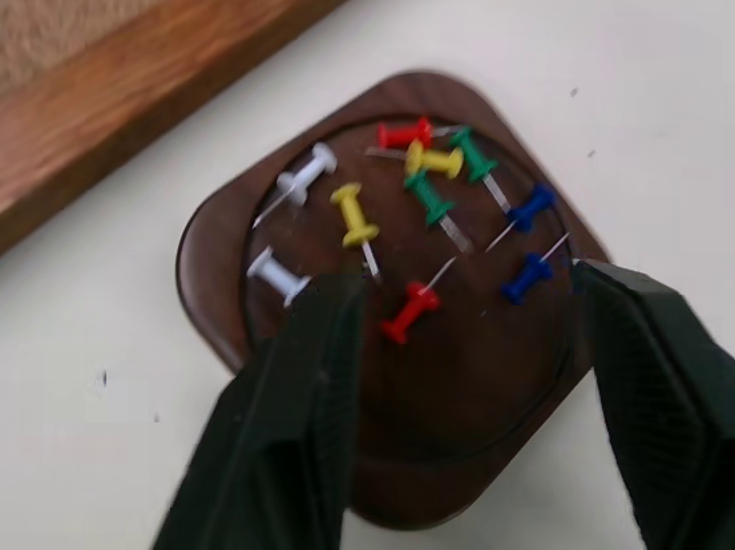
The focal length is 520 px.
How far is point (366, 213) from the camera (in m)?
0.133
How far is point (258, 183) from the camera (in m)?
0.124
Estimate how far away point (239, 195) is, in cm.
12.2
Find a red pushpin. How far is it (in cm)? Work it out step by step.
Pixel: (423, 300)
Edge pixels: (387, 336), (455, 260)
Size in pixels = sqrt((455 - 387)**2 + (336 - 260)**2) = 102 px
Real size ~ 2.7 cm
Depth = focal length * real size / size in pixels = 520 * 2.7 / 102 = 13.8 cm
